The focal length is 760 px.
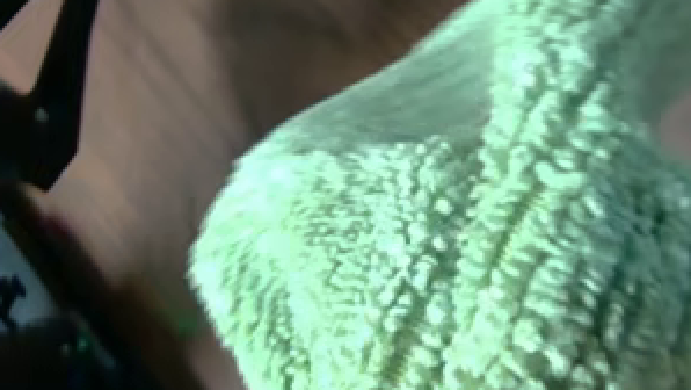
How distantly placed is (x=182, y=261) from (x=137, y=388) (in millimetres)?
66

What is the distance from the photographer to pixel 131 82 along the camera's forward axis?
433 millimetres

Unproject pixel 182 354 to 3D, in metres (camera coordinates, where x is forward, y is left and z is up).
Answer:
(0.399, 0.082, -0.081)

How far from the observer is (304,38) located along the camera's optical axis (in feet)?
1.202

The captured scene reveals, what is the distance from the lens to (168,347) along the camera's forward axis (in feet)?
1.330

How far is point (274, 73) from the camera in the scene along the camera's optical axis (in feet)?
1.234

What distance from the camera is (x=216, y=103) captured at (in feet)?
1.299

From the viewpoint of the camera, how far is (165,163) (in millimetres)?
414

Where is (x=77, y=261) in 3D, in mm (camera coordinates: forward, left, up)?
(448, 150, -37)

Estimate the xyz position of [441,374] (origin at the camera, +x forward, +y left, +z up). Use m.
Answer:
(0.071, -0.009, -0.017)

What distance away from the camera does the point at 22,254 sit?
428mm

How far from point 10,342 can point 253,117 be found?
0.160 m

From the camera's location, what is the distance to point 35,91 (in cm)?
26.6

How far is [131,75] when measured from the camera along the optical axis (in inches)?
17.04

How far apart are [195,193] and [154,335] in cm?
7.8

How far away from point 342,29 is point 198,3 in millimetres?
96
